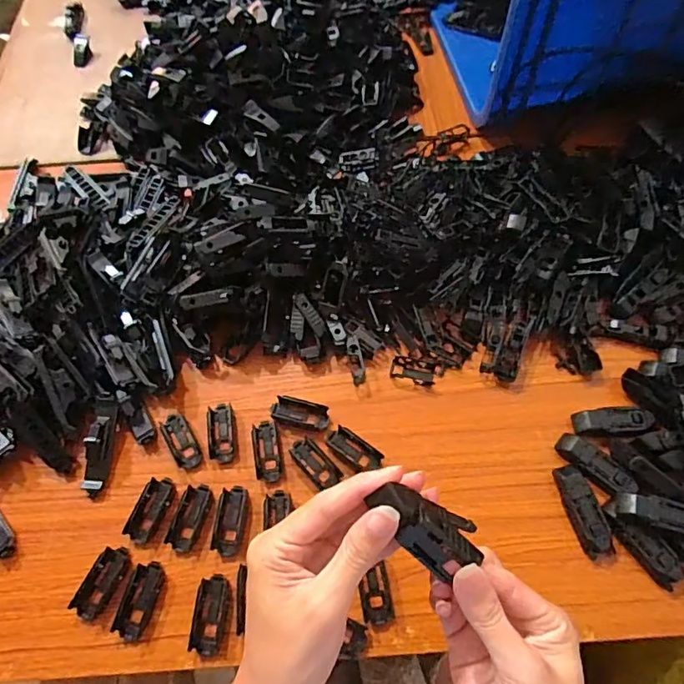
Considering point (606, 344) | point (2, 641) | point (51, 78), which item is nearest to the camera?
point (2, 641)

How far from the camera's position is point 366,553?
0.23 metres

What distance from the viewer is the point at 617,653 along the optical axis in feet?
2.43

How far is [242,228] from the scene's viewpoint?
44.0 cm

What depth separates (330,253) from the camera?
475 mm

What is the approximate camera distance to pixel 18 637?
363 mm

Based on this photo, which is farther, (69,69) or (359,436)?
(69,69)

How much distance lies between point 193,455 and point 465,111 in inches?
19.43

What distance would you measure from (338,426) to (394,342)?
0.314ft

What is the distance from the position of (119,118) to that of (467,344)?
46.4 cm

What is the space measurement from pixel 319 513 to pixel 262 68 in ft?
1.59

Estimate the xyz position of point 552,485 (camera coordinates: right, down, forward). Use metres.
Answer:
(0.167, 0.114, 0.399)

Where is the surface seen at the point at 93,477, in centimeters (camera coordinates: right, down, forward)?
(-20.1, 11.0, 40.7)

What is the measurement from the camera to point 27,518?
0.40m

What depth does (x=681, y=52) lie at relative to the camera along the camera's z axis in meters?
0.51

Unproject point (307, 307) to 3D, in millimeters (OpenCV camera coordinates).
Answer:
(-31, -31, 452)

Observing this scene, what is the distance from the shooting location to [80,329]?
0.44m

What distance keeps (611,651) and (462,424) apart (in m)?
0.59

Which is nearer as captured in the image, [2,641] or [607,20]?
[2,641]

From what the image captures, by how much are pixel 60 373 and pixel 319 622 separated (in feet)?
1.04

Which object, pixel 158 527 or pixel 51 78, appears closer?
pixel 158 527

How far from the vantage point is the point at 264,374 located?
0.45 meters

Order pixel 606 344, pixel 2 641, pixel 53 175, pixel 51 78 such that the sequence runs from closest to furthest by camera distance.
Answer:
1. pixel 2 641
2. pixel 606 344
3. pixel 53 175
4. pixel 51 78
